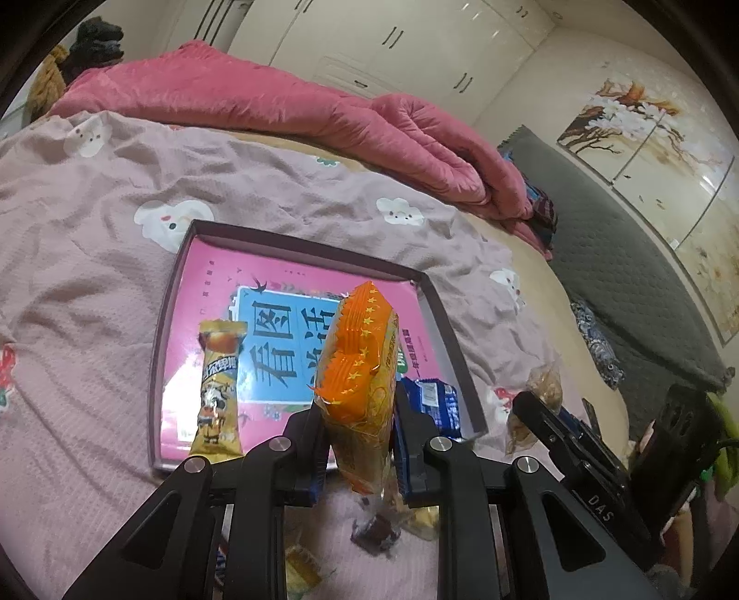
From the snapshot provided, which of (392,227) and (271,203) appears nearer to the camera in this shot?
(271,203)

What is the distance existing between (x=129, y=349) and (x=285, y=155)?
0.374 metres

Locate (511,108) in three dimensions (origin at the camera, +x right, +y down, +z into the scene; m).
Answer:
(1.360, -1.911, 1.830)

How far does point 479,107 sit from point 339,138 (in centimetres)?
251.3

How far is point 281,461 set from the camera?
0.230 feet

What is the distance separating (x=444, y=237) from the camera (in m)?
0.530

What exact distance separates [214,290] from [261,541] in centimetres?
23.5

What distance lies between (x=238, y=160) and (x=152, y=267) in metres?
0.240

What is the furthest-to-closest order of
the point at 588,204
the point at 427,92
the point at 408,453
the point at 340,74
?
1. the point at 427,92
2. the point at 340,74
3. the point at 588,204
4. the point at 408,453

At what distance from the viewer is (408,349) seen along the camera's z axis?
0.318 meters

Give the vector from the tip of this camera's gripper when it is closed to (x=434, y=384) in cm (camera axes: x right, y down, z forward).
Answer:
(7.0, 3.2, 13.8)

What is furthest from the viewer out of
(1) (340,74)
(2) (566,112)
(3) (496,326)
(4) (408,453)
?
(1) (340,74)

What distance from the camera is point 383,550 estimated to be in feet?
0.547

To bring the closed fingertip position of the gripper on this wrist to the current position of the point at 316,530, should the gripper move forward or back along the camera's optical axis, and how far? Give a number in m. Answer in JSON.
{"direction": "forward", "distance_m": 0.031}

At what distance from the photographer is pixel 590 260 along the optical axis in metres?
1.126

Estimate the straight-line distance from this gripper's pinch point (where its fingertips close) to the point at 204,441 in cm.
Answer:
10.7

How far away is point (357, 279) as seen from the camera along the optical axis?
345mm

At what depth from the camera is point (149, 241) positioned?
0.202m

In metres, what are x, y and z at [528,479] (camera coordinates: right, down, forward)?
(0.044, 0.043, 0.057)

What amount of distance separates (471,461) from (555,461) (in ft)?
0.379

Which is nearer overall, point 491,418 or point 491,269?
point 491,418

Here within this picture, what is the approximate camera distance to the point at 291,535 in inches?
5.89

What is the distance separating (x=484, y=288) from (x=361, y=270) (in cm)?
24.8

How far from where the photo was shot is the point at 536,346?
48.6 centimetres

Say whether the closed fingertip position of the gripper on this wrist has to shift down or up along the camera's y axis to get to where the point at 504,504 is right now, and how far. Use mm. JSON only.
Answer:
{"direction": "down", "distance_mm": 19}

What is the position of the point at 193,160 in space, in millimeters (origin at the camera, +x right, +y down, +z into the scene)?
(-226, -206, 287)

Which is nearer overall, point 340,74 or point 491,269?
point 491,269
